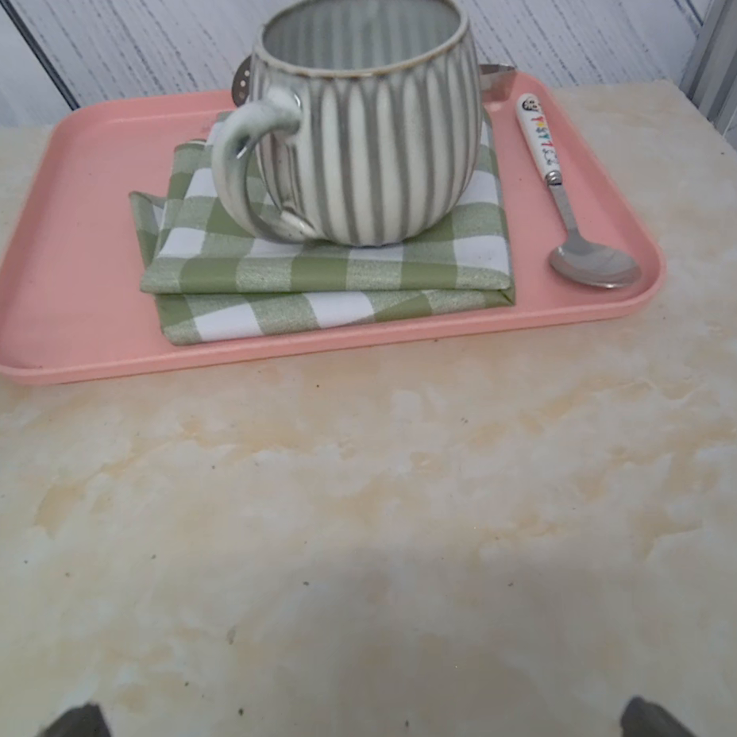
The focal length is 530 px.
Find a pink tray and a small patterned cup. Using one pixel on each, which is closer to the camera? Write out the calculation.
Pink tray: at (67, 325), depth ≈ 24.5 cm
Small patterned cup: at (358, 119), depth ≈ 19.2 cm
Comparison: 19.2 < 24.5
Closer: small patterned cup
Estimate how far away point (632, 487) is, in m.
0.202
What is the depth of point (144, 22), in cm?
33.9
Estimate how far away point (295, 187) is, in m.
0.210
